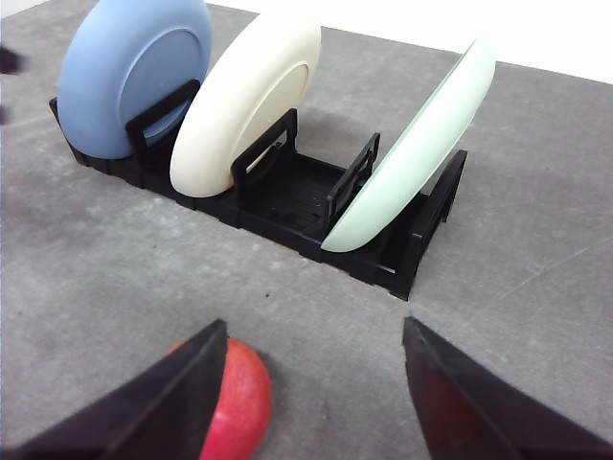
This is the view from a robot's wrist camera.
Query: Under 70 cm from the camera, pixel (x=507, y=302)?
Result: Yes
Query: Camera distance of pixel (x=350, y=340)? Answer in a sentence.
Result: The camera sees pixel (x=350, y=340) at a depth of 33.8 cm.
Query: What's the z-distance of pixel (x=480, y=371) from the camera? Answer in a sentence.
Result: The distance between the lens and pixel (x=480, y=371) is 9.3 cm.
Query: am i right that pixel (x=379, y=105) is further from camera than pixel (x=48, y=241)
Result: Yes
Query: Depth reading at pixel (x=281, y=230)? Answer in a sentence.
Result: From the viewpoint of this photo, pixel (x=281, y=230) is 39.4 cm away.
Query: How much distance separates the camera from pixel (x=413, y=312)? Answer in a sentence.
Result: Looking through the camera, pixel (x=413, y=312) is about 35.5 cm away.
Query: what's the real distance pixel (x=281, y=230) to pixel (x=350, y=340)
Answer in a sentence.
Result: The direct distance between pixel (x=281, y=230) and pixel (x=350, y=340) works out to 11.8 cm.
